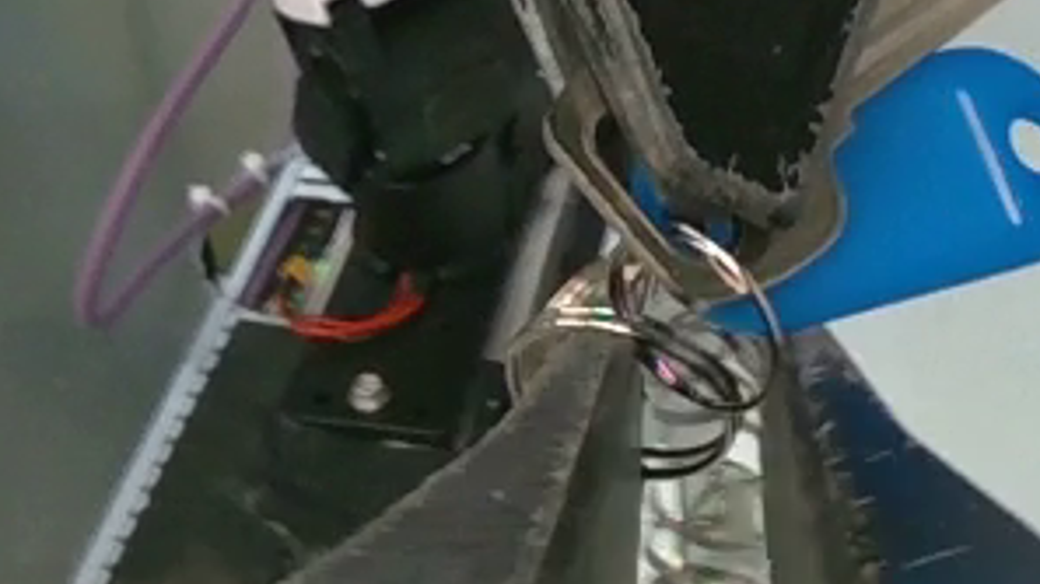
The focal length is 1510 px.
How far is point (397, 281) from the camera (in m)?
0.608
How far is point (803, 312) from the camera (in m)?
0.130
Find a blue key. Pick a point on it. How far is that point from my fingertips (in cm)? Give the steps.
Where the fingertips would meet: pixel (703, 333), depth: about 14.9 cm
Blue key: pixel (943, 187), depth: about 13.3 cm
Ahead = object depth - fingertip depth = 13.3 - 14.9 = -1.6 cm
Right of the fingertips: about 2.1 cm
Down from the fingertips: about -1.5 cm
Straight-line distance = sqrt(ahead^2 + right^2 + down^2) = sqrt((-1.6)^2 + 2.1^2 + (-1.5)^2) = 3.0 cm
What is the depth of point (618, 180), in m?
0.129
